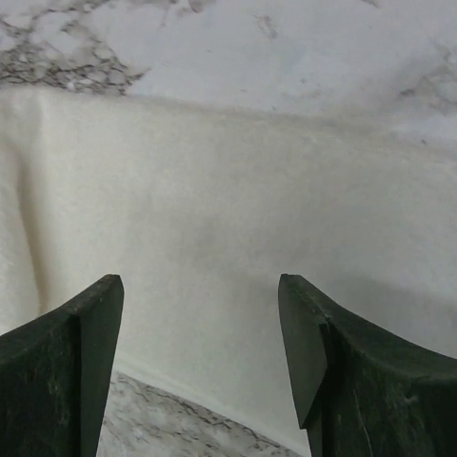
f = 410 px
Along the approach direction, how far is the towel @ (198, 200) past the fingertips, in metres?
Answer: Close to 0.072 metres.
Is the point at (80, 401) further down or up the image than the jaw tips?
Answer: In the image, the point at (80, 401) appears further down.
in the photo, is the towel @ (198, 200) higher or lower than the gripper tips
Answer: The towel @ (198, 200) is higher in the photo.
